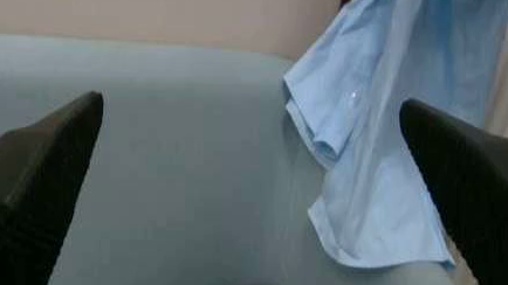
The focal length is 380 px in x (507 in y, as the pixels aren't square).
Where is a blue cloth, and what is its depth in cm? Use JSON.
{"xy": [418, 35], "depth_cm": 60.9}
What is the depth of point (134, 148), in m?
0.65
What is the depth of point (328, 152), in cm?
73.3
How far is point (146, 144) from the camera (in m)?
0.66
